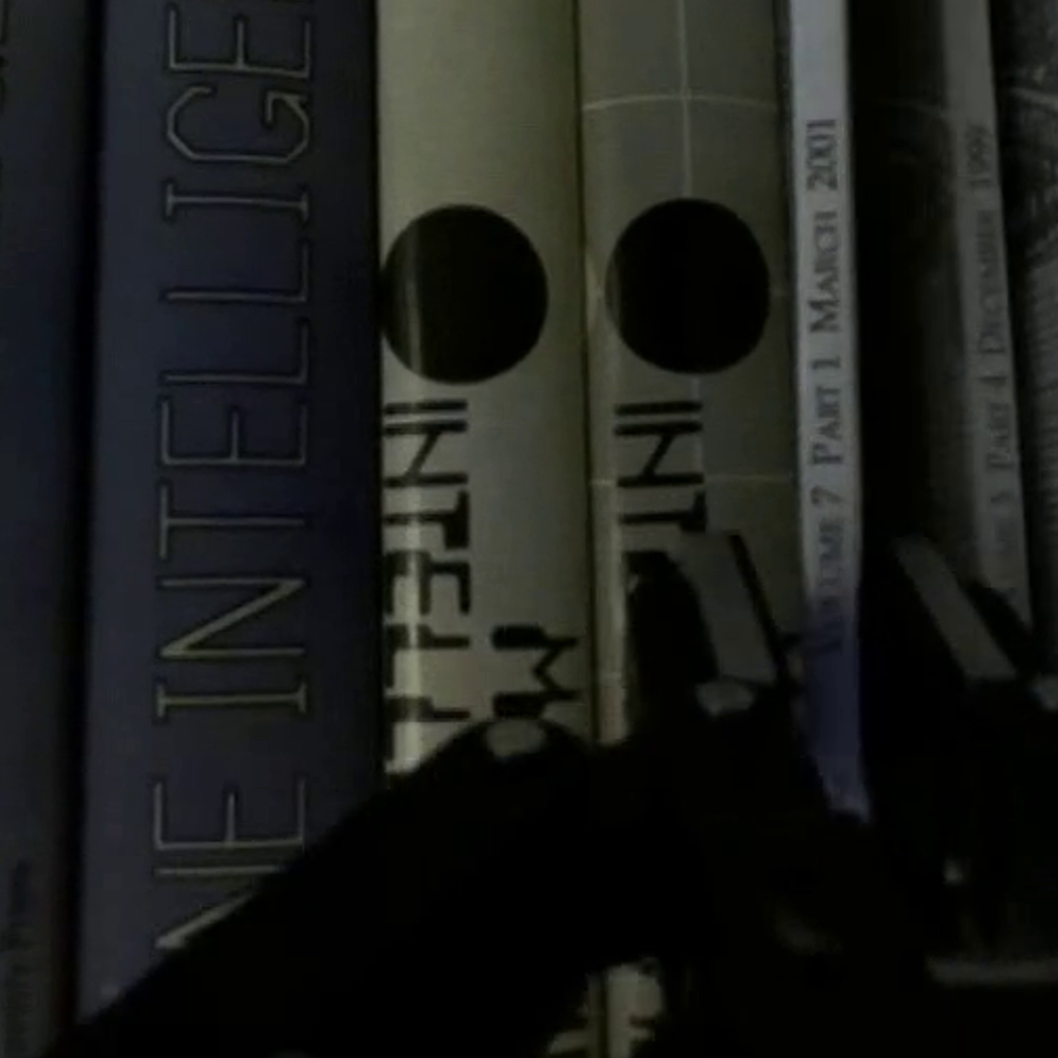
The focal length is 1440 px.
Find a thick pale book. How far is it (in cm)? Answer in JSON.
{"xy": [483, 414], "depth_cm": 18.7}
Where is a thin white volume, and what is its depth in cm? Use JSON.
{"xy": [830, 504], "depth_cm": 15.8}
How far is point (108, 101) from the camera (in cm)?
18.4
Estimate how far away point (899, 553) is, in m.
0.15
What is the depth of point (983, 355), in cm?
16.9
